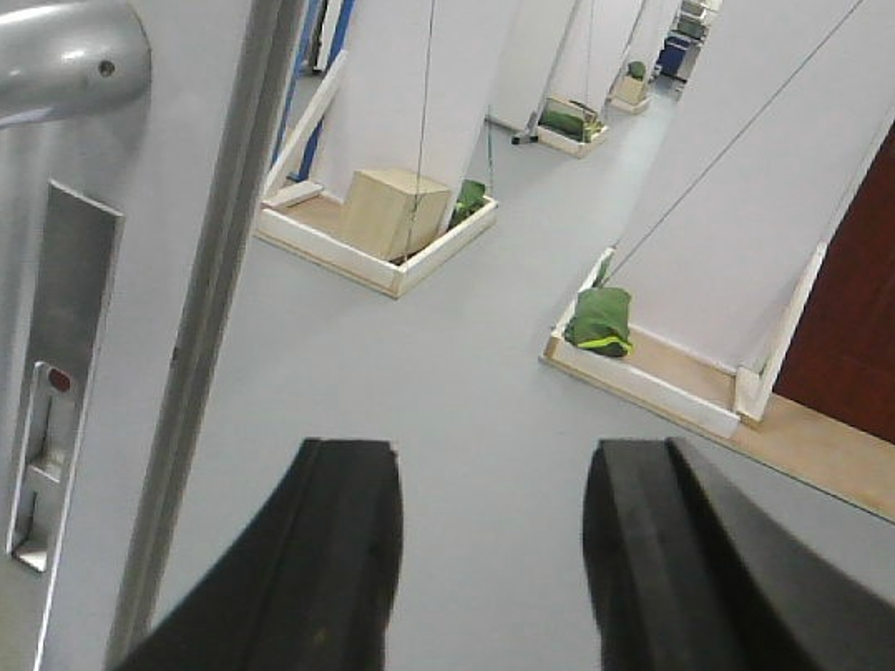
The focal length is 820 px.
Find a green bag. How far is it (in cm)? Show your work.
Position in the image: (600, 329)
Edge pixels: (570, 322), (628, 322)
Span in the image = 628 - 570 = 58 px
Real span ~ 18.5 cm
Depth = focal length * real span / span in the image = 820 * 18.5 / 58 = 261.6 cm
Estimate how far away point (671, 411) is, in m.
2.455
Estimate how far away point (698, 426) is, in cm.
245.0
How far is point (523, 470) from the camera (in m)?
1.951
